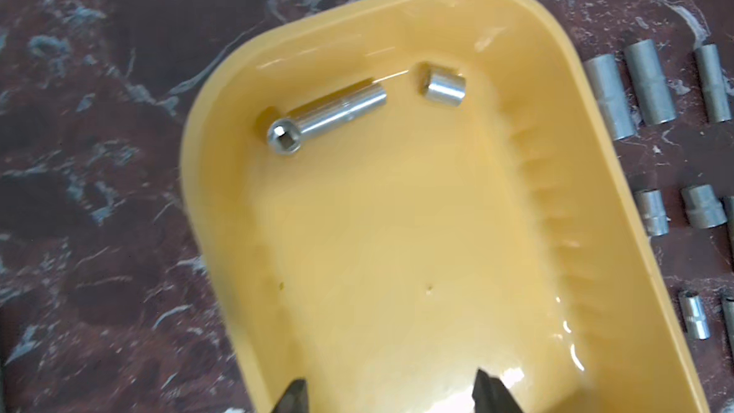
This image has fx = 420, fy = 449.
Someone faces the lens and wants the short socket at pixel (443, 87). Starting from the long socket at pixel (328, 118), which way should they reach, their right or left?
Left
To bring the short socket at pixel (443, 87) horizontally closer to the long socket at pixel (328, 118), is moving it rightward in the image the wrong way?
Yes
